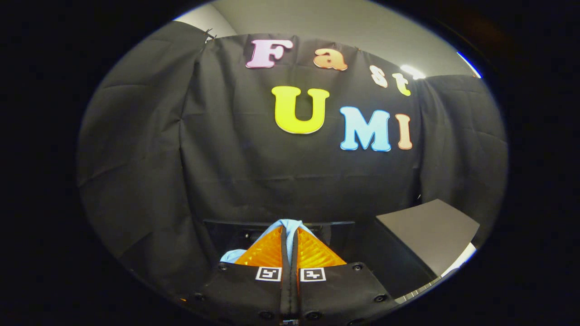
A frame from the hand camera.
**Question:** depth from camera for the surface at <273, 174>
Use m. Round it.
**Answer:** approximately 0.76 metres

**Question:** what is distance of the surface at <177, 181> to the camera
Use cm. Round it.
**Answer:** approximately 55 centimetres

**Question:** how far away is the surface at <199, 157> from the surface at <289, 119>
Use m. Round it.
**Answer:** approximately 0.51 metres

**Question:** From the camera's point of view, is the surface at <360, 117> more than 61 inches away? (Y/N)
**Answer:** N

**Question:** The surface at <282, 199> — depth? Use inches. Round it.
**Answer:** approximately 31 inches

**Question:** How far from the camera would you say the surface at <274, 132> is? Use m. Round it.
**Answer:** approximately 0.72 metres

